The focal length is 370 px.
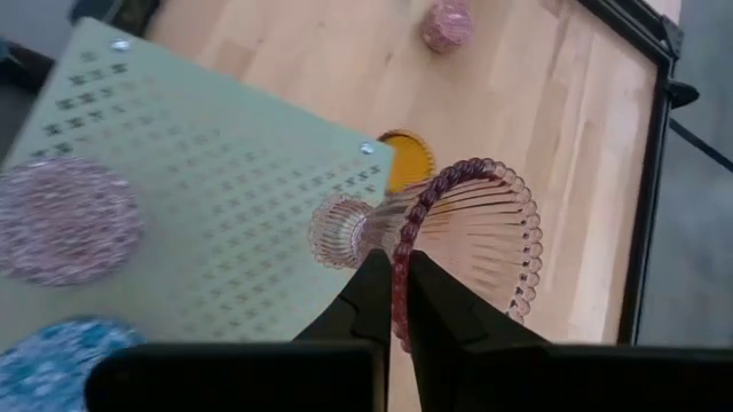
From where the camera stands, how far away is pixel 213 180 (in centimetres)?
23.6

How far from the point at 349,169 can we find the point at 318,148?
27 mm

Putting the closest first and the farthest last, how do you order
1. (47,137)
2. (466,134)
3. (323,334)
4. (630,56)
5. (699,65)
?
(323,334) < (47,137) < (466,134) < (630,56) < (699,65)

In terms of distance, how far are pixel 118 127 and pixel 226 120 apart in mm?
61

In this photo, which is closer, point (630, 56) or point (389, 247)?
point (389, 247)

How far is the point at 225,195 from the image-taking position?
0.238 meters

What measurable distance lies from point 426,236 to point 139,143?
0.183m

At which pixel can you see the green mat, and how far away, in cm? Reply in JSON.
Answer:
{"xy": [218, 196], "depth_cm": 23.6}

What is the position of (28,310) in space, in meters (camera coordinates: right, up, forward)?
(-0.176, -0.056, 0.192)

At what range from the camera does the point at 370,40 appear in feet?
1.479

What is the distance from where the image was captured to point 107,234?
17.9 cm

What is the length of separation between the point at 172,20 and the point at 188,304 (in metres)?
0.298

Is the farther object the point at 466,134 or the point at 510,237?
the point at 466,134

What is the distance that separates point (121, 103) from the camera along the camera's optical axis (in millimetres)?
221

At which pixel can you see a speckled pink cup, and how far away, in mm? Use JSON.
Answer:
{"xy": [63, 220], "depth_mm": 171}

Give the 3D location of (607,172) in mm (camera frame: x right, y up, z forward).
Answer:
(385, 49, 585)

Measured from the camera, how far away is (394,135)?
35.0cm

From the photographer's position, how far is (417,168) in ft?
1.167

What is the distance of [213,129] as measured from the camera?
0.787 ft
